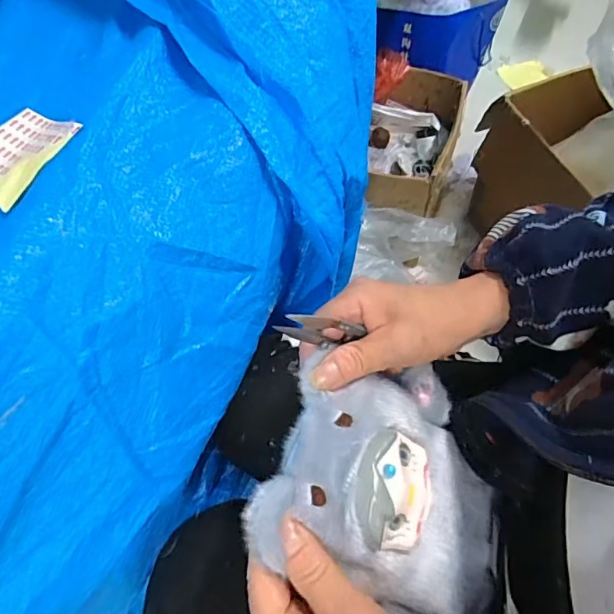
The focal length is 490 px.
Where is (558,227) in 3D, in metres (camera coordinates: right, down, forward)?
(0.164, -0.053, 0.316)

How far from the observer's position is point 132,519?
0.36 m

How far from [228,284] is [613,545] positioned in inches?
11.09

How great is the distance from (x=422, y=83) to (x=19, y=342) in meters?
0.82

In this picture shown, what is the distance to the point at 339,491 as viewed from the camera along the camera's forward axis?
25.9 cm

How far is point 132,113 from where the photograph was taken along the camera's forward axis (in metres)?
0.37

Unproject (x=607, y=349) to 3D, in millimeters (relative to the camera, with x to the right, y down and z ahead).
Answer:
(196, 27, 322)

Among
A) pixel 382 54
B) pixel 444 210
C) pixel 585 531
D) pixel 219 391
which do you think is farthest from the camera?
pixel 444 210

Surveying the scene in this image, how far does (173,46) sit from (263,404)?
0.31m

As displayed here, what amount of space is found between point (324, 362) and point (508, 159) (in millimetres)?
710

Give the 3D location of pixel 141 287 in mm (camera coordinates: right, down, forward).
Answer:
(-113, -14, 337)

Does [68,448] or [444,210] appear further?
[444,210]

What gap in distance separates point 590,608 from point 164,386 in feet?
0.91

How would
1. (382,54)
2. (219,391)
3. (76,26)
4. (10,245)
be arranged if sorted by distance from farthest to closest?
1. (382,54)
2. (76,26)
3. (219,391)
4. (10,245)

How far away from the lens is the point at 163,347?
354 millimetres

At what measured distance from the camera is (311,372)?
29.0 centimetres

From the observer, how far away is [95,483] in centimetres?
33.8

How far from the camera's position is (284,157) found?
39.5 centimetres

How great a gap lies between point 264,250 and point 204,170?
7.9 cm

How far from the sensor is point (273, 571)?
0.836 feet

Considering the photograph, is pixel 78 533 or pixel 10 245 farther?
pixel 78 533

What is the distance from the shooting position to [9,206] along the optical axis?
0.33m

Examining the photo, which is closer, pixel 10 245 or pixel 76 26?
pixel 10 245
